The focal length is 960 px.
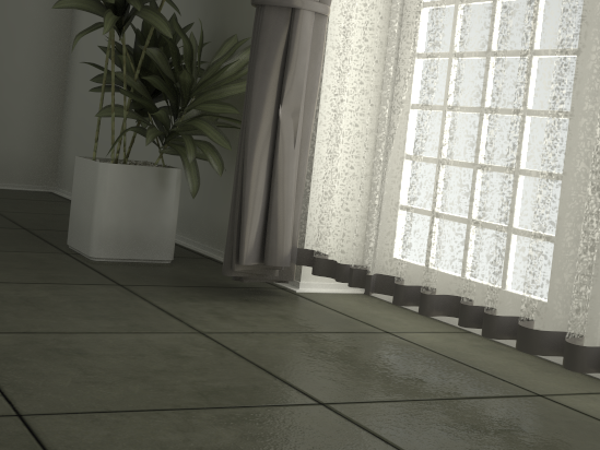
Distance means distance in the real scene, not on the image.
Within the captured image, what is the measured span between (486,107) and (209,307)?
3.18 feet

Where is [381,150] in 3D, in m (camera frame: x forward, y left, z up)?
(2.85, -0.24, 0.22)

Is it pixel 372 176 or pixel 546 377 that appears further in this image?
pixel 372 176

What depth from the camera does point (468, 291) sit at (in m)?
2.46

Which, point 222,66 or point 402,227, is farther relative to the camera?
point 222,66

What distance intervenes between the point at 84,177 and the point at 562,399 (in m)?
1.94

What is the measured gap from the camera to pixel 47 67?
572 cm

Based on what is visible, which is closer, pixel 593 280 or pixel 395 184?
pixel 593 280

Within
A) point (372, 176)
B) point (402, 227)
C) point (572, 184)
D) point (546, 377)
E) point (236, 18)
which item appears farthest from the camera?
point (236, 18)

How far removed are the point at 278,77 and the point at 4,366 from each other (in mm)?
1352

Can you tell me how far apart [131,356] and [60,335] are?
218mm

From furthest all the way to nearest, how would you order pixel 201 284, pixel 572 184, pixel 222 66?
1. pixel 222 66
2. pixel 201 284
3. pixel 572 184

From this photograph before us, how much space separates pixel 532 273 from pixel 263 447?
85cm

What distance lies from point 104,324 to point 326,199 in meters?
0.88

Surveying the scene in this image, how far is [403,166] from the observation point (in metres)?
2.75

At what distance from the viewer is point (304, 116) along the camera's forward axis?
10.1 ft

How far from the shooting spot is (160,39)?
12.3 feet

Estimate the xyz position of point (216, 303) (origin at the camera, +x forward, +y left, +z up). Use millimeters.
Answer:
(2906, 250, -234)

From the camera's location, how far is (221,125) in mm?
3582

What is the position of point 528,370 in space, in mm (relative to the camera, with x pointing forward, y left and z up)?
(2518, -569, -363)

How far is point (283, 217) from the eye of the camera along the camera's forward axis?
117 inches

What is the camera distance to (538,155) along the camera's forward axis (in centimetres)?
233

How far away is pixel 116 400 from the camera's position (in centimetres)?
182
